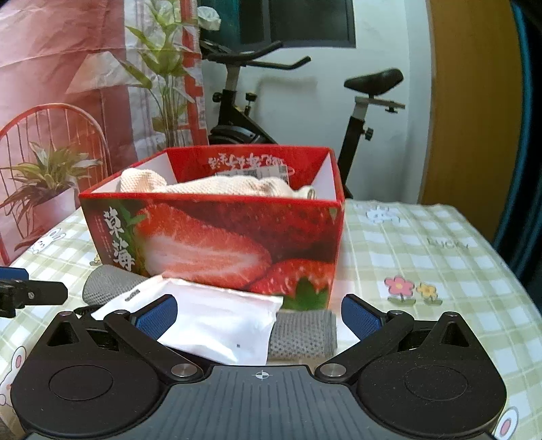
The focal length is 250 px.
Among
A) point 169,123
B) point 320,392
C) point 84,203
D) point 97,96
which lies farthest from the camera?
point 169,123

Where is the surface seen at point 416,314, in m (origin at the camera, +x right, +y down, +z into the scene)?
(0.179, 0.090, 0.238)

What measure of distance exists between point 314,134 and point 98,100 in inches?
40.98

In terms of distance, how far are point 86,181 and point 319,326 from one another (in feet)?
2.39

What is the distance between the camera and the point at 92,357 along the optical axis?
5.3 cm

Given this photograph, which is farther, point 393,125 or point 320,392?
point 393,125

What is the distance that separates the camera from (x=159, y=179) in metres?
0.32

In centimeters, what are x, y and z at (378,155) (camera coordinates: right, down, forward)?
(61.8, -42.3, 116.3)

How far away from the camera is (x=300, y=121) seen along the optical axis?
123.6cm

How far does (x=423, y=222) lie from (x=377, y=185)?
917mm

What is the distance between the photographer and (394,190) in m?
1.22

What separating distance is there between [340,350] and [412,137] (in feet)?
3.55

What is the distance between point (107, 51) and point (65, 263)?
638mm

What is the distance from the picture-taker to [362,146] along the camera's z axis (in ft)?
3.84

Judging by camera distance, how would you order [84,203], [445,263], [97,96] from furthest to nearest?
[97,96], [445,263], [84,203]

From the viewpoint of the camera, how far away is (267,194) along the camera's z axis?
287 millimetres

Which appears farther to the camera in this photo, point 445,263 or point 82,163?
point 82,163

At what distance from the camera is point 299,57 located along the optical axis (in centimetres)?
106.6

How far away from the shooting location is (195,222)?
0.764 ft

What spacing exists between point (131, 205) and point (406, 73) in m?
1.31

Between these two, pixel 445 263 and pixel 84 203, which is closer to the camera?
pixel 84 203

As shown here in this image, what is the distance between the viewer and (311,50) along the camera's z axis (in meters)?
1.02

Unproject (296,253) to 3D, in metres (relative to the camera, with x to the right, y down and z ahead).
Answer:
(0.033, 0.015, 0.225)
